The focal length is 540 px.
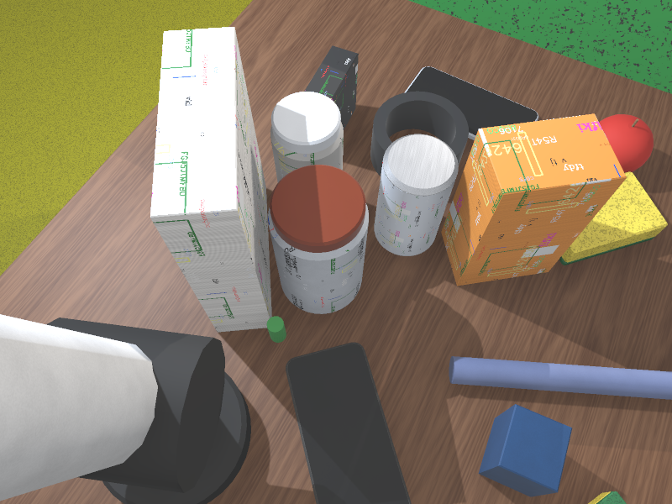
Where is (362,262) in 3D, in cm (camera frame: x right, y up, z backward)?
(2.4, -0.9, -48.2)

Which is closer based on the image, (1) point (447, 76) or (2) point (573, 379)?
(2) point (573, 379)

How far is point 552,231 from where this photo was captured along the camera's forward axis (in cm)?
46.6

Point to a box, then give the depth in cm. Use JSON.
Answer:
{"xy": [527, 196], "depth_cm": 40.5}

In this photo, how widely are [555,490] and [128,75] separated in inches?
58.55

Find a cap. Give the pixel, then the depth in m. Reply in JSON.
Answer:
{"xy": [276, 329], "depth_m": 0.490}

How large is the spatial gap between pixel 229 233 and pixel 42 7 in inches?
66.06

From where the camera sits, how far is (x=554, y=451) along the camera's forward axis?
41.1 centimetres

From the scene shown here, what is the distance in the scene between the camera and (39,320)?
0.525m

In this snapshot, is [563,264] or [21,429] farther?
[563,264]

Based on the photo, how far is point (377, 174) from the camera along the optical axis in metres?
0.608

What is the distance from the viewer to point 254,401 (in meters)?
0.490

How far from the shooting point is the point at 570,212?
1.444 ft

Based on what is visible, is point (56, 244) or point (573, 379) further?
point (56, 244)

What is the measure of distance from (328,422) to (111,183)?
35.7 cm

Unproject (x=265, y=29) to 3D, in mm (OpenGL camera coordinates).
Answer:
(-94, 296, -715)

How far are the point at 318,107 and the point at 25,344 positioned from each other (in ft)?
1.058

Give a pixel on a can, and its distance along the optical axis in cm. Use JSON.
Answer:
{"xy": [413, 193], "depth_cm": 45.4}

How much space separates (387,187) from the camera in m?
0.473

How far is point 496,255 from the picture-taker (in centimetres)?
49.2
